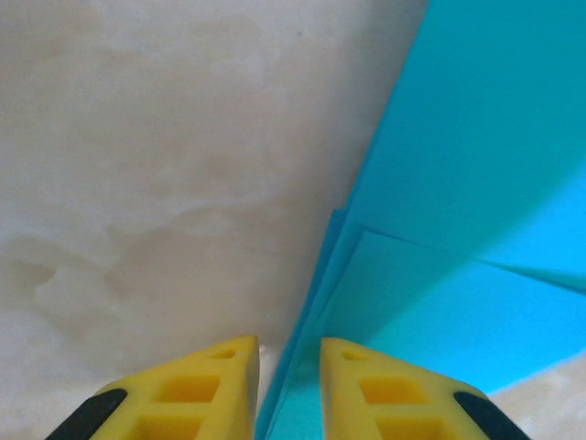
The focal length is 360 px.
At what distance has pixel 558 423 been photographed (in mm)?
124

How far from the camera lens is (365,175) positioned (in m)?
0.093

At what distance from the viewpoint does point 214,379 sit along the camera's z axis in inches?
2.78

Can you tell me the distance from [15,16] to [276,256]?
7.9 cm

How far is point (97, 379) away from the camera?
97 mm

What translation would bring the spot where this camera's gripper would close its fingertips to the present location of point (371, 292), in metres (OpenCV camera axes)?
(0.022, -0.015, 0.005)

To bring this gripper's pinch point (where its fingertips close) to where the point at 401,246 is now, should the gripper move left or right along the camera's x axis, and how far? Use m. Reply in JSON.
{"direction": "right", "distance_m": 0.030}

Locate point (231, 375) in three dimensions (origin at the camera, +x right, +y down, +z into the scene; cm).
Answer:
(-1.1, 3.0, 7.0)

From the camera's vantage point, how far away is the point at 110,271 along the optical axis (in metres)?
0.091

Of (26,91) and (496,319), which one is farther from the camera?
(496,319)

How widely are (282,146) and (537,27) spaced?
0.228 feet

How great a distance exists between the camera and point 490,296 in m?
0.102

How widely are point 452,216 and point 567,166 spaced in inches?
1.34

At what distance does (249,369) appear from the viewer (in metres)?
0.078

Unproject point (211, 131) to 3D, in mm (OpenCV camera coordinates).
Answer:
(-18, -22, 87)

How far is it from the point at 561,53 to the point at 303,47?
0.215 ft

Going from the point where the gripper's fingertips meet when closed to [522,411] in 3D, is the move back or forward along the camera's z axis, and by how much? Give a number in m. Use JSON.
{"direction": "forward", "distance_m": 0.027}

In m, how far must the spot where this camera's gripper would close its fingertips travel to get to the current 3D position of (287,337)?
0.009

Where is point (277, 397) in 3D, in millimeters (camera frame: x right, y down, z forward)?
(-3, 50, 104)

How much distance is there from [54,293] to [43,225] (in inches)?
0.70

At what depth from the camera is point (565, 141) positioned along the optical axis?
0.311 ft

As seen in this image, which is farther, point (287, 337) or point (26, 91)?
point (287, 337)

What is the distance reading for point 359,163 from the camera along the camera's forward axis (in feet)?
0.308

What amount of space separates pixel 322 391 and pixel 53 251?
7.5cm
